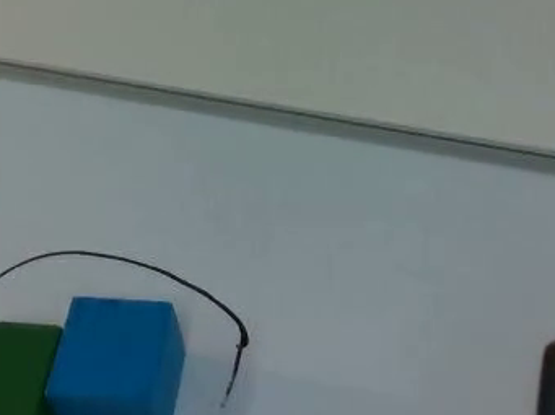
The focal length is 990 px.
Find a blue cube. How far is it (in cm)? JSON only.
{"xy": [114, 378], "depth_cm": 43.9}
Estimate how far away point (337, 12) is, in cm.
65.8
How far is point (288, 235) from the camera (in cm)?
54.2
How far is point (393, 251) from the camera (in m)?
0.528
